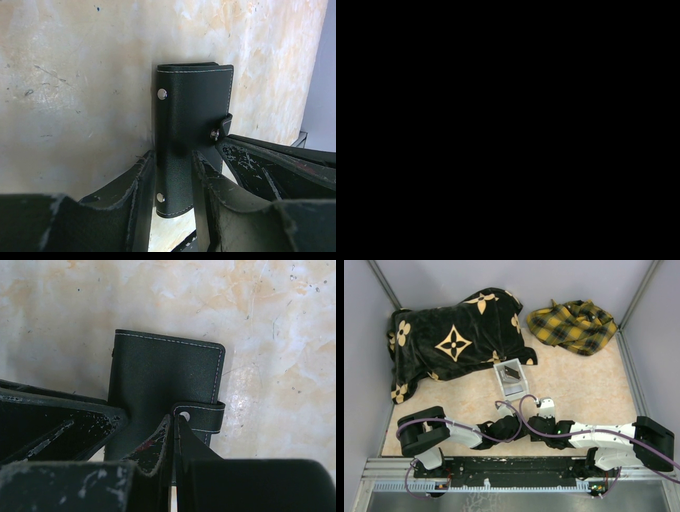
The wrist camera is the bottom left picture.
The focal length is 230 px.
The card holder at (164,376) — depth? (in cm) No need to be exact.

16

Tell me how far into the scene the spot at (88,446) sits, measured from the camera. (in cm) No need to be exact.

14

How far off is the spot at (68,350) from the card holder at (164,376)? (in cm) No need to be exact.

8

How distant is the spot at (253,431) from the spot at (84,341)? (in cm) No need to be exact.

15

please estimate depth for the spot at (84,341)
(in cm) No need to be exact.

17

